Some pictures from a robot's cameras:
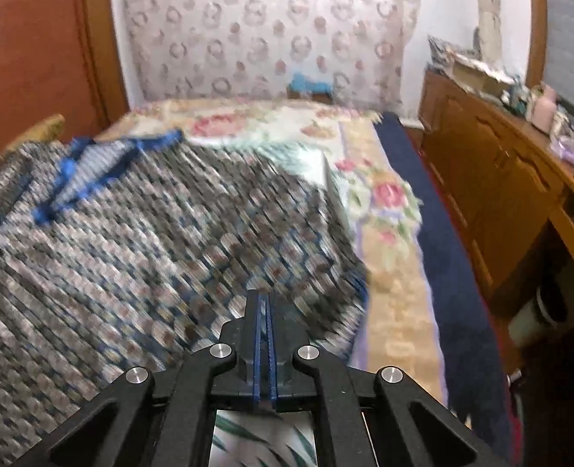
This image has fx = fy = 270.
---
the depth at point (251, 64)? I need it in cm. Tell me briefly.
Roughly 174.5cm from the viewpoint.

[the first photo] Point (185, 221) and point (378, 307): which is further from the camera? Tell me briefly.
Point (378, 307) is more distant.

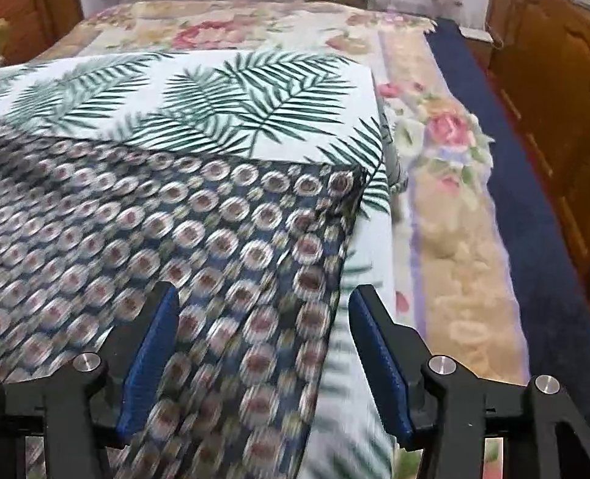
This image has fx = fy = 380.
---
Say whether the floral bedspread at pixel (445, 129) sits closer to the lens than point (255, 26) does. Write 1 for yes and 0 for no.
1

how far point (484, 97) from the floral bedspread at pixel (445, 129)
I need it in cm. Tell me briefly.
Straight line: 26.7cm.

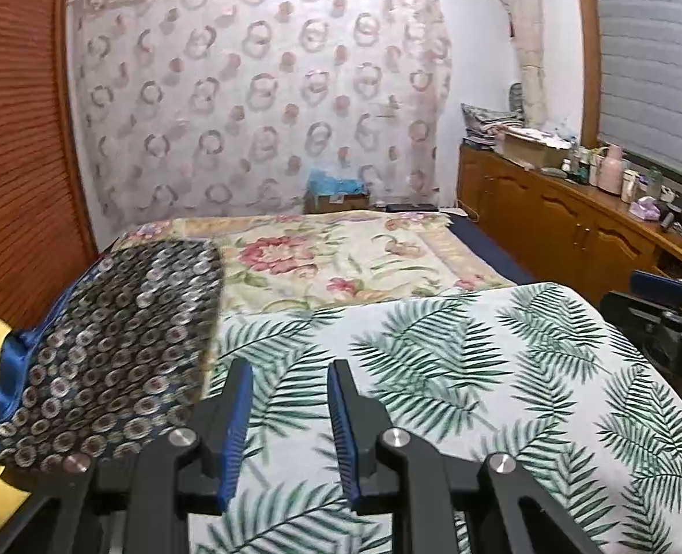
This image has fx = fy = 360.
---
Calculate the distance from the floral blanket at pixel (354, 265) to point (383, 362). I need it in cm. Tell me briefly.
Straight line: 79.3cm.

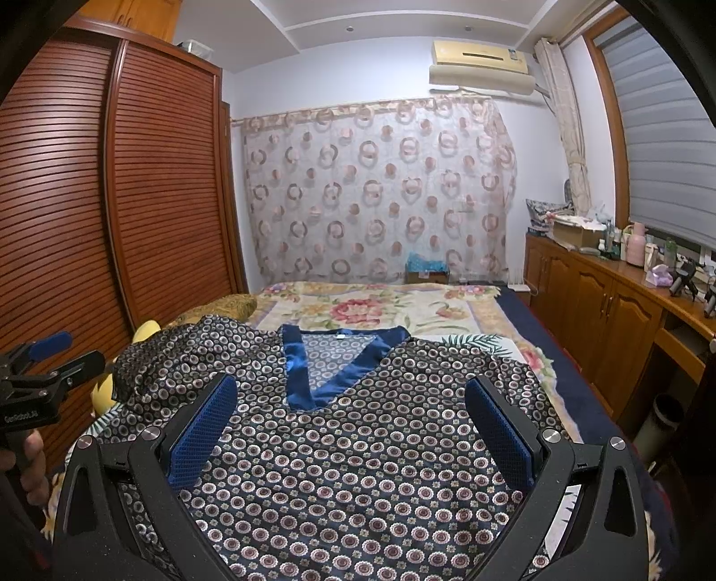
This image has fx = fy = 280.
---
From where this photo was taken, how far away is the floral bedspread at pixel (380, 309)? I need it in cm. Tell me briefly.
Close to 133.0cm.

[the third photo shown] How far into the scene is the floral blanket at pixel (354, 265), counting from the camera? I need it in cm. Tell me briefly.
The floral blanket at pixel (354, 265) sits about 115.1cm away.

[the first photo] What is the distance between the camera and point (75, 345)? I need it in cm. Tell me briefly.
Roughly 14.4cm.

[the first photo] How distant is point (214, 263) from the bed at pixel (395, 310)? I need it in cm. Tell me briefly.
Just about 40.0cm.

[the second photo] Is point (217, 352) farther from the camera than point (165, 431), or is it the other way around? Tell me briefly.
Point (217, 352) is farther.

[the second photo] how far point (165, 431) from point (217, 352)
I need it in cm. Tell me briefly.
It comes to 4.5cm.

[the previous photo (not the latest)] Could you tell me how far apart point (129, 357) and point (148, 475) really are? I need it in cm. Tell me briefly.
My estimate is 23.0cm.

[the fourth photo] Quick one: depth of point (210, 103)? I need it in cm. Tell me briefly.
106.7cm, roughly.

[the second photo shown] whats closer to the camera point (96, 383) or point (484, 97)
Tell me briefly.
Point (96, 383) is closer.

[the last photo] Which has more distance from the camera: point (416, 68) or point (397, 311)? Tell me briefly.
Point (416, 68) is further.

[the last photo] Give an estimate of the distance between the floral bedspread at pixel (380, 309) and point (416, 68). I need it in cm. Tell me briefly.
Around 208.9cm, point to point.

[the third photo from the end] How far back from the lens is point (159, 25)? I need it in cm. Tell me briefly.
The depth is 112.8cm.

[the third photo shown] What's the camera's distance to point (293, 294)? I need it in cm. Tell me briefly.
The depth is 96.6cm.

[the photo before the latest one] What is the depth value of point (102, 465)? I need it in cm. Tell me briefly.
I'd estimate 6.0cm.

